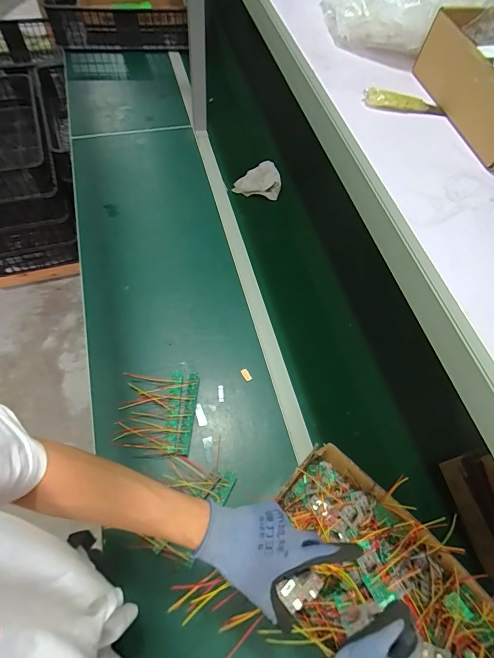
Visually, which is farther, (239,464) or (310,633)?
(239,464)

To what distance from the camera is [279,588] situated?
40.2 cm

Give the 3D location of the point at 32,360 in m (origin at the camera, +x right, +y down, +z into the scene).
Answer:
(-0.968, 0.144, 1.608)

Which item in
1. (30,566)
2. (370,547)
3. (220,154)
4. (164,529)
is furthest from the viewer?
(220,154)

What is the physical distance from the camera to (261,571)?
38.9 cm

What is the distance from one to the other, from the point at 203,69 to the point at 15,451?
1463mm

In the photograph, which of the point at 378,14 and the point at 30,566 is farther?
the point at 378,14

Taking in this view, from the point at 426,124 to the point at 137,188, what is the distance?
0.872 m

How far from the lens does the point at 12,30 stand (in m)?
1.682

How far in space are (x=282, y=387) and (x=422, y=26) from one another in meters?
0.671

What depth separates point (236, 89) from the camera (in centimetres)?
128.8

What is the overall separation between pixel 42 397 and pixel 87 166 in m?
0.961

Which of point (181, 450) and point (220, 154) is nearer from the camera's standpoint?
point (181, 450)

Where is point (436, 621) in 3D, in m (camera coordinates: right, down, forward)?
(0.269, 0.415, 0.505)

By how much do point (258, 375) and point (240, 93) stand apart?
41.71 inches

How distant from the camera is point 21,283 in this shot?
1.738 m

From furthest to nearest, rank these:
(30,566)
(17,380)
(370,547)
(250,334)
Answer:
(17,380), (250,334), (370,547), (30,566)

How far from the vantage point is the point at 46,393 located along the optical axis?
1.519 m

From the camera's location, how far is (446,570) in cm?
55.1

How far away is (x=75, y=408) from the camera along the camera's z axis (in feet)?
4.872

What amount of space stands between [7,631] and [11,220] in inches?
60.35

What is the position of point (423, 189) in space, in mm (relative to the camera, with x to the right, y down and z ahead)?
(185, -147, 373)

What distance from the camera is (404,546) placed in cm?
54.3
